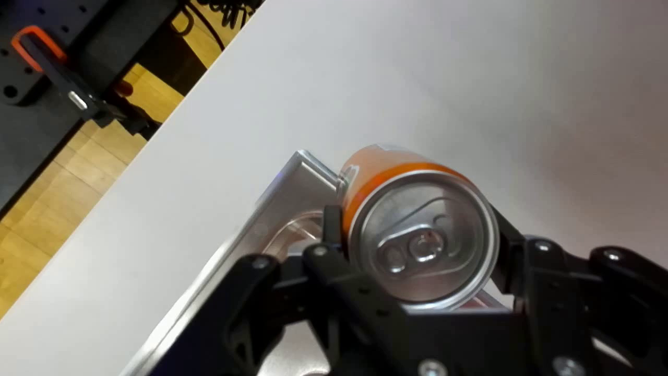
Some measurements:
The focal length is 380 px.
Give me the range from the camera to the surface at (x=135, y=170). I need it in mm. Answer in JSON.
Answer:
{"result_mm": 345}
Give me the range from the camera to the surface at (x=196, y=114). I need it in mm. Answer in JSON.
Answer:
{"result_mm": 351}
Give me the range from the camera to the surface at (x=550, y=108). I need it in mm. Answer in JSON.
Answer:
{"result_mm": 410}
